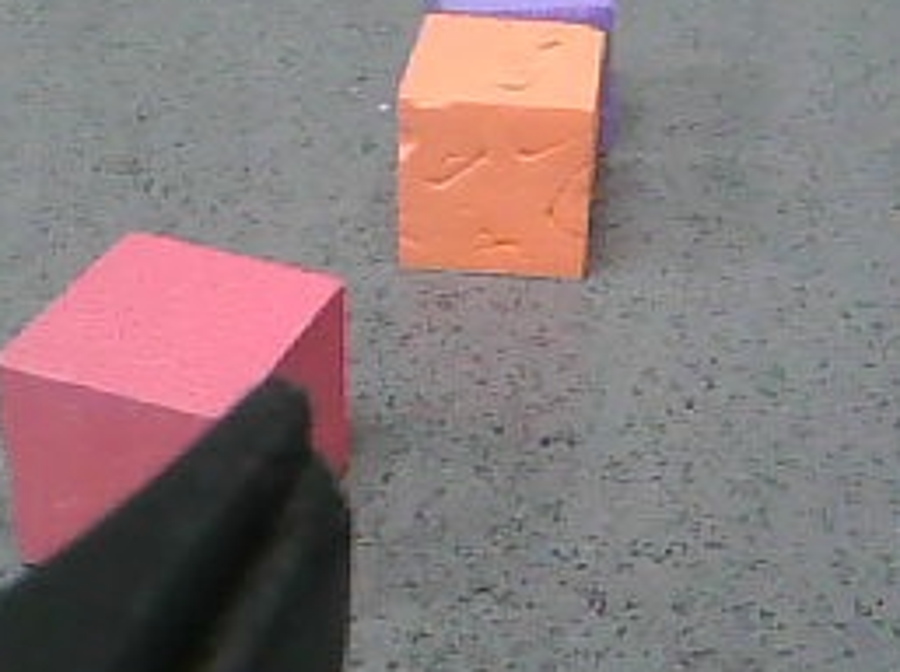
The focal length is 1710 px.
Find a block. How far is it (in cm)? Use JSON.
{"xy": [162, 330], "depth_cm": 40.9}
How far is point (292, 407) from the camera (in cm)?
10.9
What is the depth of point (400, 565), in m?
0.431
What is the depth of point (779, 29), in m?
0.724
